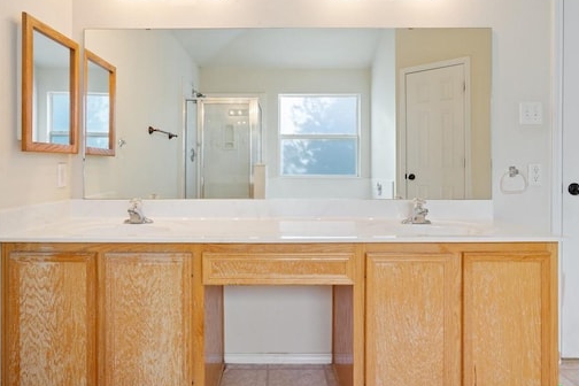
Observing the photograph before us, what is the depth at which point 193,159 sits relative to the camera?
2.14m

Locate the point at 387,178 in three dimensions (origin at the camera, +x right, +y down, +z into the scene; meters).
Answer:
(0.49, -0.07, 2.14)

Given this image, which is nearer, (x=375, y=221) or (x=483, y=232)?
(x=483, y=232)

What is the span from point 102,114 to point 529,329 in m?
2.11

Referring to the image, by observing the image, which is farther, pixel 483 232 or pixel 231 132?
pixel 231 132

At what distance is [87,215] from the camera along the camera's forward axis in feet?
6.95

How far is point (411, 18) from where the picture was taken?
2.09 m

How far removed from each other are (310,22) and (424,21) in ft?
1.85

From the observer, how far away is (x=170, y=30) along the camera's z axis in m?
2.08

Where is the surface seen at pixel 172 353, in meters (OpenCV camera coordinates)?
(-0.45, 0.61, 1.65)

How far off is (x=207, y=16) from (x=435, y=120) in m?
1.25

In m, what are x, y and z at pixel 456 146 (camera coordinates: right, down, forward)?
(0.83, -0.23, 2.11)

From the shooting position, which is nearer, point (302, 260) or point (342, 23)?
point (302, 260)

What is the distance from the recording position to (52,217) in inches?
76.0

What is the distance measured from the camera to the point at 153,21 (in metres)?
2.09

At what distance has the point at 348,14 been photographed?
2.09 metres

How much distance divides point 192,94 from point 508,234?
1559 millimetres

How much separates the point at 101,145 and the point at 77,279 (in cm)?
77

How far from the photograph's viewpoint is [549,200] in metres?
2.16

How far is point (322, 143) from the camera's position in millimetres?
2163

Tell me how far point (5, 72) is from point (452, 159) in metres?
1.98
